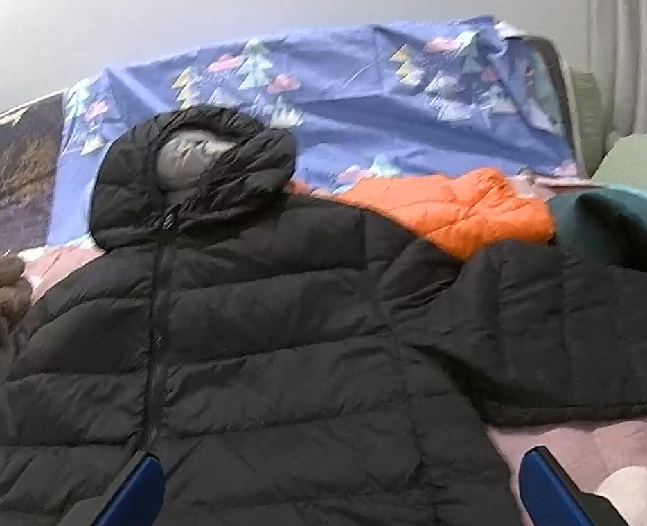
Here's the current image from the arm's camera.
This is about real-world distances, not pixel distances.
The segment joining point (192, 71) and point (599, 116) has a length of 125.6 cm.
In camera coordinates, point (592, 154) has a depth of 113.0 cm.
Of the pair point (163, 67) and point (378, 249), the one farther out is point (163, 67).
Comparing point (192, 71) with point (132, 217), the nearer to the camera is point (132, 217).
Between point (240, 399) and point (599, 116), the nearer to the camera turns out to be point (240, 399).
